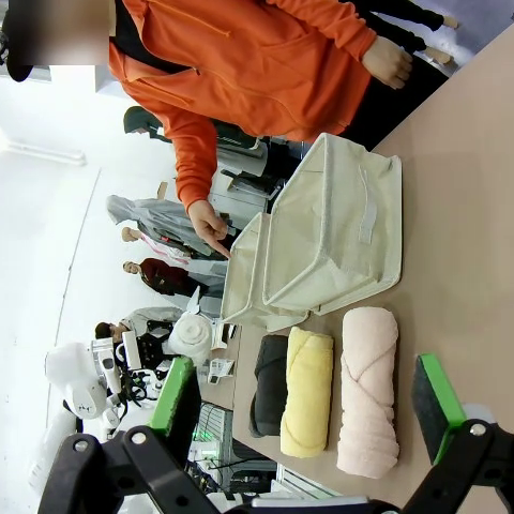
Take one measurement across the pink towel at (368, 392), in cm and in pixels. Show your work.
Physical size ≈ 6.8 cm
Opposite edges: (340, 391), (393, 393)
Size in pixels = √((393 − 340)² + (393 − 391)²) = 53 px
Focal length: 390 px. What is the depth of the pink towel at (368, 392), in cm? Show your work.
Depth = focal length × physical size / size in pixels = 390 × 6.8 / 53 = 50.0 cm
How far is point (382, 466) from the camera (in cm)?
42.8
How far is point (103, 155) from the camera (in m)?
4.325
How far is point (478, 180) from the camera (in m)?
0.427
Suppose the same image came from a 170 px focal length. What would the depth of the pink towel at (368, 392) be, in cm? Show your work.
Depth = focal length × physical size / size in pixels = 170 × 6.8 / 53 = 21.8 cm
